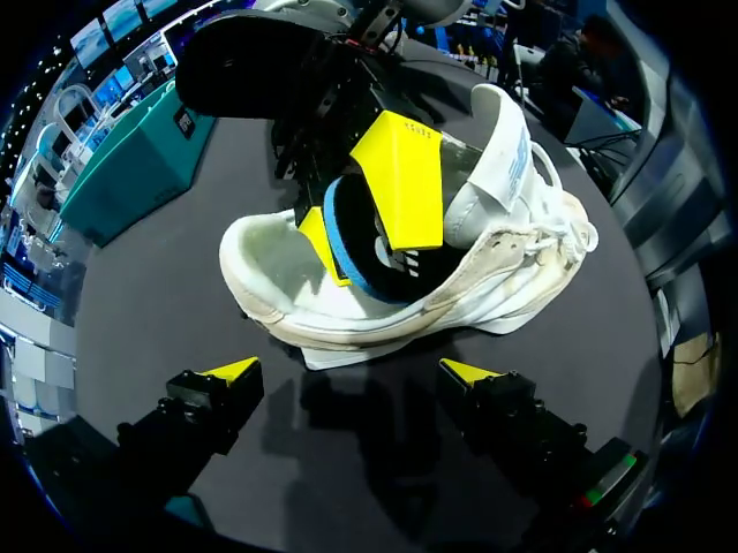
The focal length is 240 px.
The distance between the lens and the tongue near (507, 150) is 6 centimeters.
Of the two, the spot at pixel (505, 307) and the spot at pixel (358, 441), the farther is the spot at pixel (358, 441).
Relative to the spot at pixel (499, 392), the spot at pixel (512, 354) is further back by 10 centimeters.
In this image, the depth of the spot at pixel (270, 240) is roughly 11 centimeters.
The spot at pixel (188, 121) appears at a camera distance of 27 centimeters.
